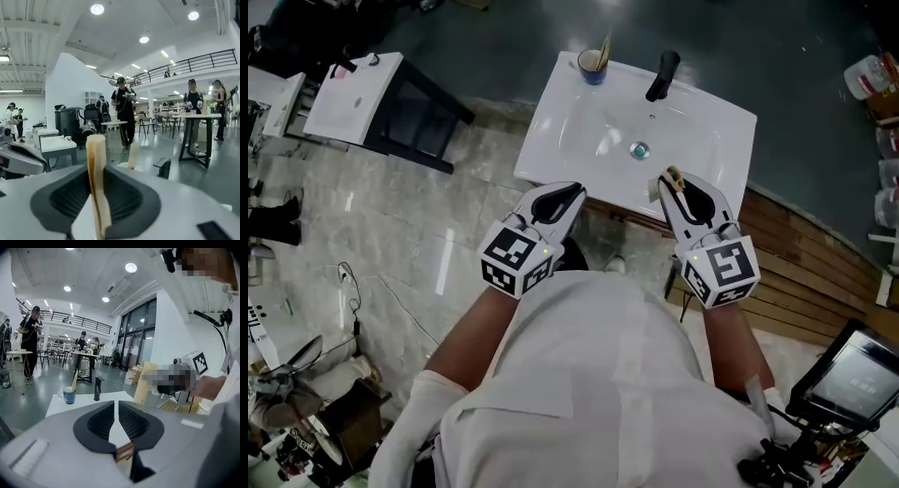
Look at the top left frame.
the depth at the point at x=30, y=51? (in metres)

Roughly 1.57 m from the viewpoint.

the depth at the point at x=190, y=125? (in metres)

Roughly 1.65 m from the viewpoint.

the depth at the point at x=77, y=151? (in metres)

Roughly 2.09 m from the viewpoint.

